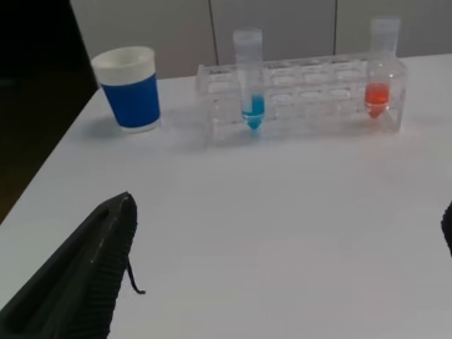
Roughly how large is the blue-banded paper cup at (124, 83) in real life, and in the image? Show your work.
Real size ≈ 10.8 cm
Opposite edges: (121, 47), (130, 131)
Size in the image = √((130 - 121)² + (131 - 47)²) = 84 px
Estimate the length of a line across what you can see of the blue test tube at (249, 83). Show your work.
Real size ≈ 10.7 cm
Opposite edges: (247, 29), (251, 127)
Size in the image = √((251 - 247)² + (127 - 29)²) = 98 px
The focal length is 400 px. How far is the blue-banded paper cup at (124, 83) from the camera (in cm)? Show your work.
Distance = focal length · real size / size in the image = 400 · 10.8 / 84 = 51.4 cm
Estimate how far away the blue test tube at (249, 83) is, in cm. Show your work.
Distance = focal length · real size / size in the image = 400 · 10.7 / 98 = 43.7 cm
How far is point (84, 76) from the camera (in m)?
3.03
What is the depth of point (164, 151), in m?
0.49
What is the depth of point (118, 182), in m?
0.45
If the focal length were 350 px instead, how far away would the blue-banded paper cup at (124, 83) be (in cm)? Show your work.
Distance = focal length · real size / size in the image = 350 · 10.8 / 84 = 45.0 cm
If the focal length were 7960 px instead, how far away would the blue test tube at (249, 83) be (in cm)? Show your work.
Distance = focal length · real size / size in the image = 7960 · 10.7 / 98 = 869.1 cm
